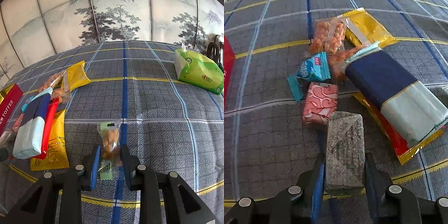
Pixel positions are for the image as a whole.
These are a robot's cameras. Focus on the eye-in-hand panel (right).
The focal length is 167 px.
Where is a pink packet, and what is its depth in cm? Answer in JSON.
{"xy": [320, 103], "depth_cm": 16.1}
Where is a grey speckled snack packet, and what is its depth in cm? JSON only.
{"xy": [344, 147], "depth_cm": 11.6}
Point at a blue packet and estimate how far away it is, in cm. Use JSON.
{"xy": [310, 71], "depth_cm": 17.2}
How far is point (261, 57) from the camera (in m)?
0.219
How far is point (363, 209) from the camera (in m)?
0.136
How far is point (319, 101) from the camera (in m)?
0.162
